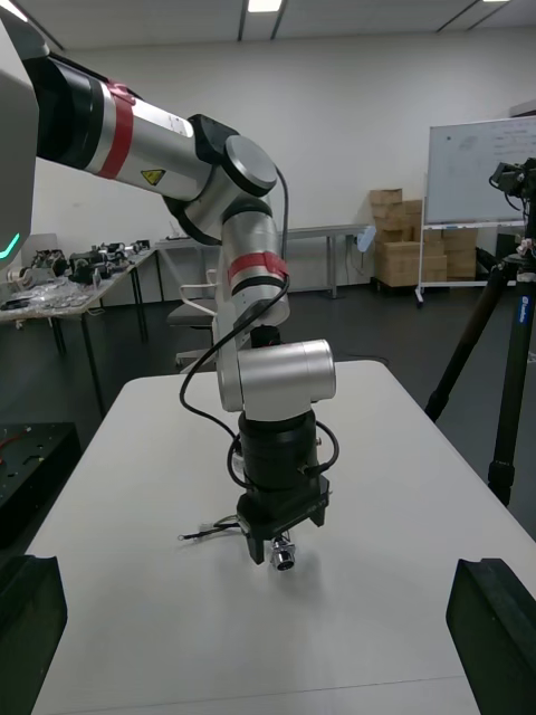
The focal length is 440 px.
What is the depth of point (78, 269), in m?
2.924
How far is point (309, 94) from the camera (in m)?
4.539
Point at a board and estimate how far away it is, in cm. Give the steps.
Position in the image: (460, 168)
Opposite edges: (480, 123), (480, 221)
Span in the image = 221 - 123 = 98 px
Physical span ≈ 92.0 cm
Depth = focal length · physical span / span in the image = 440 · 92.0 / 98 = 413.1 cm
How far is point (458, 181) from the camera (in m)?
4.365
